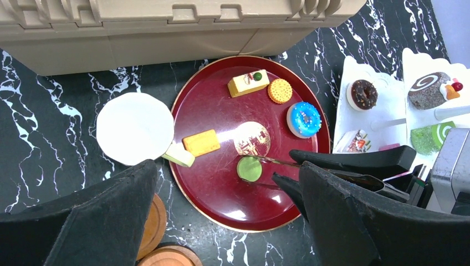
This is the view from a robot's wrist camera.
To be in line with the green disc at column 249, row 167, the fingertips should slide 0.03 metres to the right.
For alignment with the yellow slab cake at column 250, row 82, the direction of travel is right.
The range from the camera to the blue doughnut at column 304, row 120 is 0.44 metres.
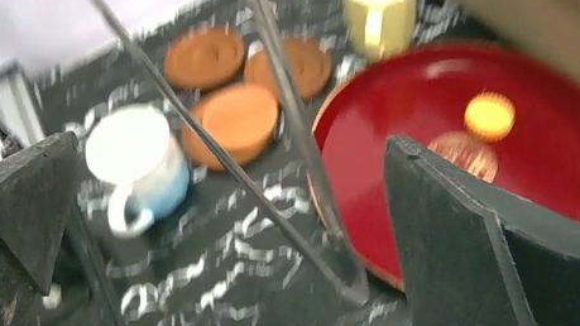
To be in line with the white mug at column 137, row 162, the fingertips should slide 0.10 metres to the left.
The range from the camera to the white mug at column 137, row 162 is 0.53 metres.
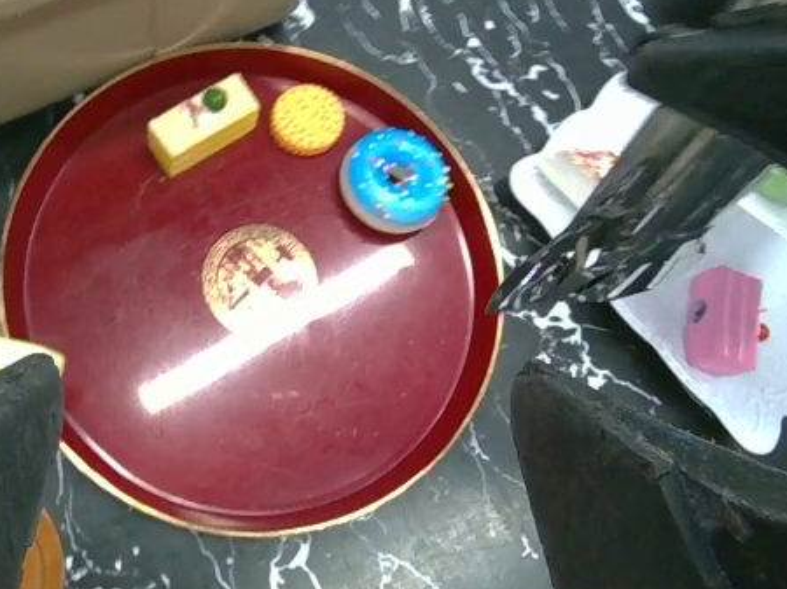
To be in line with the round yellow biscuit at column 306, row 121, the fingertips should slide 0.01 metres to the right.
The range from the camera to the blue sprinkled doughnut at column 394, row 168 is 0.48 metres.
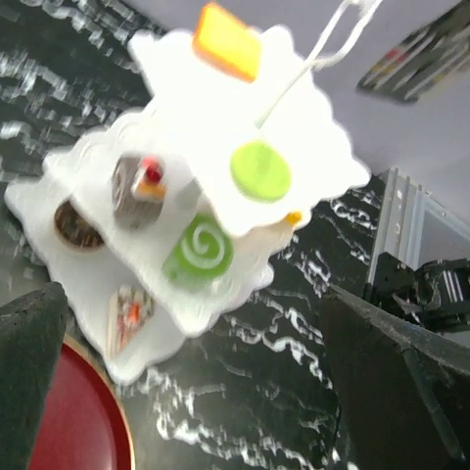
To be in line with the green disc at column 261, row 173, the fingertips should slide 0.04 metres to the right.
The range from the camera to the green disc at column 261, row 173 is 0.28 metres.
